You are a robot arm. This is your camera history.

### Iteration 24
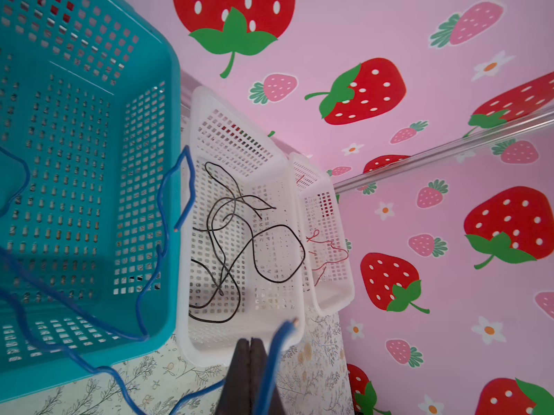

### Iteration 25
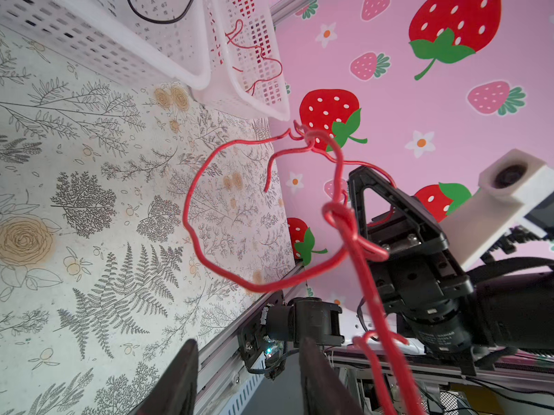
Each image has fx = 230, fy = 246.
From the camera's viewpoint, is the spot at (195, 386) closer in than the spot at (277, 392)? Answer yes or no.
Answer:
yes
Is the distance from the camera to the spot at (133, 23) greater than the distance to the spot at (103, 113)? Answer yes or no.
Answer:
yes
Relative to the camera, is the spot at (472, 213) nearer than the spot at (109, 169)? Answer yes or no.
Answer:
yes
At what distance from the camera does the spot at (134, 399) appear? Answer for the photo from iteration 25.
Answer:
8.8 inches
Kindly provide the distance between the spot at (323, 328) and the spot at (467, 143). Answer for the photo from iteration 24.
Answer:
25.8 inches
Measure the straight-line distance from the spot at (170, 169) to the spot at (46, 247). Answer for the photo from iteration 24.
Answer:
5.9 inches
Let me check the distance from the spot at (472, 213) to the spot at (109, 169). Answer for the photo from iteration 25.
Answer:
13.9 inches
